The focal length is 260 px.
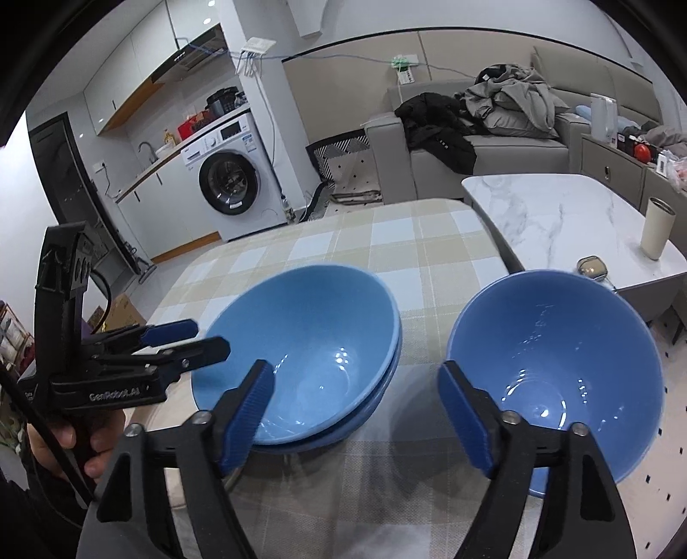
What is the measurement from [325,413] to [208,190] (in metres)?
2.13

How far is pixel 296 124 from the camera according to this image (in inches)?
71.74

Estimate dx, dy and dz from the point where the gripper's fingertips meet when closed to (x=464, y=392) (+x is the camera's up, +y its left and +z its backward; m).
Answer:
(0.000, -0.041, 0.038)

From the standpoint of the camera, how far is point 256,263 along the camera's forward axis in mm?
565

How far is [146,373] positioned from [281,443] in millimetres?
101

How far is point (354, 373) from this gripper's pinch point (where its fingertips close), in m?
0.13

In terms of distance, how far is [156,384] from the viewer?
130 mm

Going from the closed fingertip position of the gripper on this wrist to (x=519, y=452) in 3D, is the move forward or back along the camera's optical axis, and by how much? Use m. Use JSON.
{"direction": "back", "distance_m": 0.074}

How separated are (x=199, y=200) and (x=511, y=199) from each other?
2.33 metres

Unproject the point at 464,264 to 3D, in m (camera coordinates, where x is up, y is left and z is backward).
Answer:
(0.049, -0.166, -0.376)

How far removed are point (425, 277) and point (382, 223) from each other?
7.90 inches

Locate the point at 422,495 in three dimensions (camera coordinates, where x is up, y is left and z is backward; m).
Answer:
(-0.175, -0.059, -0.178)

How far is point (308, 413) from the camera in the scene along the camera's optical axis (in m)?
0.23

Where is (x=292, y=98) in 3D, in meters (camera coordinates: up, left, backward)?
(1.690, 0.544, -1.733)

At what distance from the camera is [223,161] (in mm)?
1589

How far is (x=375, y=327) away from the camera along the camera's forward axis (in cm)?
23.7

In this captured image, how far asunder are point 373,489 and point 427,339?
0.18m

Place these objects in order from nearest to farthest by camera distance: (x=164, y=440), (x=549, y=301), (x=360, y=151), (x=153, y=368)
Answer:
(x=164, y=440) → (x=153, y=368) → (x=549, y=301) → (x=360, y=151)

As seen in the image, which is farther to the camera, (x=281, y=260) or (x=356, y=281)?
(x=281, y=260)

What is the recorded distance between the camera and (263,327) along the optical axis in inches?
10.61

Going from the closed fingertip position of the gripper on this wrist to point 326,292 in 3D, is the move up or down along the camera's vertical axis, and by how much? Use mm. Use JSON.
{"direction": "up", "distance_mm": 41}

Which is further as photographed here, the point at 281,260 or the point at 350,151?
the point at 350,151

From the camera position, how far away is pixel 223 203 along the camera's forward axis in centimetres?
183.6

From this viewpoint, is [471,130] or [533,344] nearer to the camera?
[533,344]

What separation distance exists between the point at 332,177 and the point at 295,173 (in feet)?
1.91

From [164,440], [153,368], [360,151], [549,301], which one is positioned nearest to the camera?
[164,440]

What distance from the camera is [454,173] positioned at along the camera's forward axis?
138.9 centimetres
